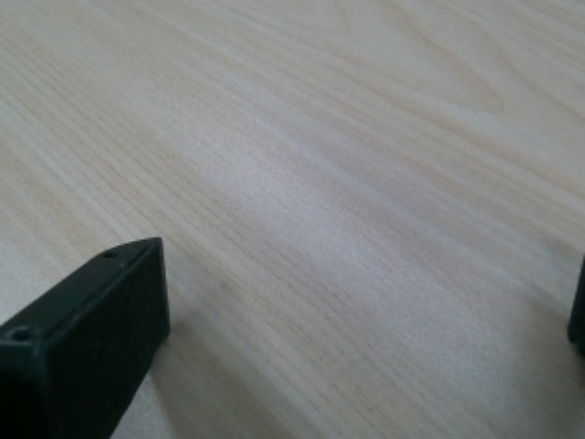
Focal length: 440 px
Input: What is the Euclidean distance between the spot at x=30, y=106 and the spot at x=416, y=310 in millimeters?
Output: 126
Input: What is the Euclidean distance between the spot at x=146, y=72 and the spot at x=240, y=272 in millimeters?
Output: 75
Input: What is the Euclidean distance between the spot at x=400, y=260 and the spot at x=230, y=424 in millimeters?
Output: 53
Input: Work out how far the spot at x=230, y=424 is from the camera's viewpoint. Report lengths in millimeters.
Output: 91
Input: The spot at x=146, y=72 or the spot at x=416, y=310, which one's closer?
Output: spot at x=416, y=310
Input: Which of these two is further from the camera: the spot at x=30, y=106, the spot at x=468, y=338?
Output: spot at x=30, y=106
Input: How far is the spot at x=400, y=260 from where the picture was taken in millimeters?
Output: 105
